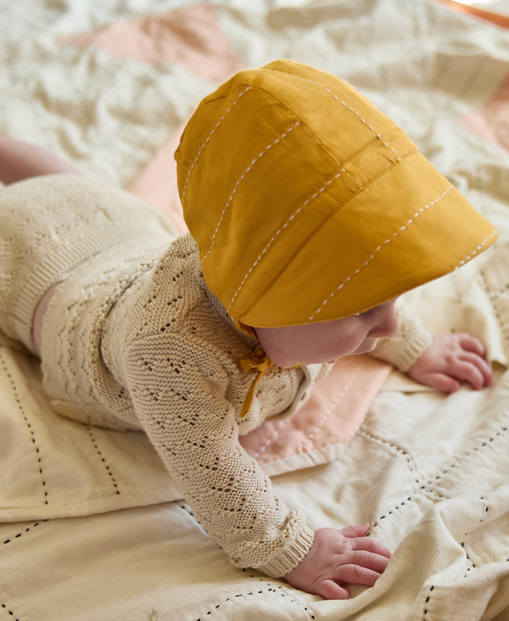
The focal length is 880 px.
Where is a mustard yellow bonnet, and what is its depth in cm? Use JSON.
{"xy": [314, 199], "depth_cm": 48.0}
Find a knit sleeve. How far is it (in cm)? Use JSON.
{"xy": [211, 454], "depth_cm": 57.5}
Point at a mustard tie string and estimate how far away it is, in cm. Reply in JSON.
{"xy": [257, 366], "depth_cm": 58.1}
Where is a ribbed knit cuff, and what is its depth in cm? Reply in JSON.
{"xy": [289, 555], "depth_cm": 57.3}
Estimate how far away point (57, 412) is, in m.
0.67
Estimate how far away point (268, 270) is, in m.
0.50
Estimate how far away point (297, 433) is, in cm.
66.6
